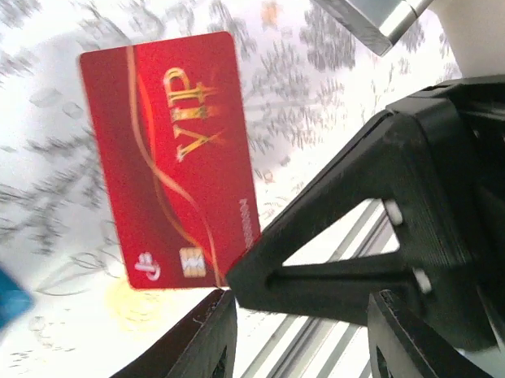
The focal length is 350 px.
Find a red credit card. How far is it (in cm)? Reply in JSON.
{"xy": [163, 85], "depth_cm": 11.0}
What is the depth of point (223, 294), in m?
0.087
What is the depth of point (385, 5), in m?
0.085
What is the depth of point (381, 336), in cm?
8.4
